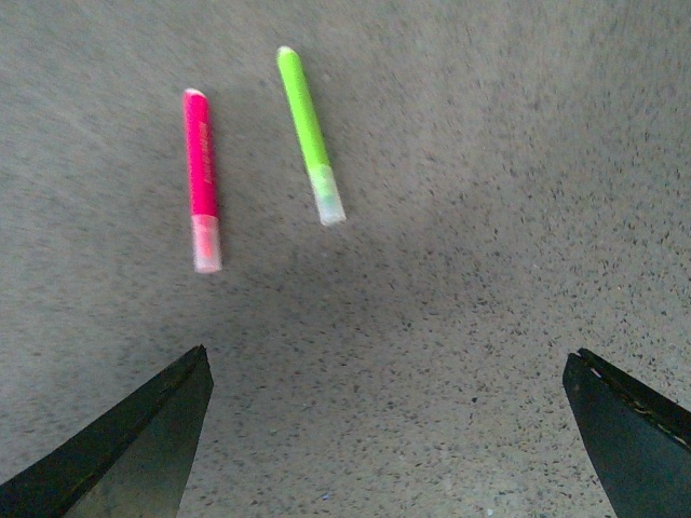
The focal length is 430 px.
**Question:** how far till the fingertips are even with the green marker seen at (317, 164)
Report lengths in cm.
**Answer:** Around 19.4 cm

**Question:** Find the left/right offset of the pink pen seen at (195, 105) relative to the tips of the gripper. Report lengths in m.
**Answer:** Left: 0.115 m

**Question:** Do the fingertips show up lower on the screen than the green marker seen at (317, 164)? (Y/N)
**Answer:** Y

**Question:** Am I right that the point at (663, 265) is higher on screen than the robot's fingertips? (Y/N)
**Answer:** Y

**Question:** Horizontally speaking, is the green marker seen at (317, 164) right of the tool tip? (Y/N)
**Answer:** N

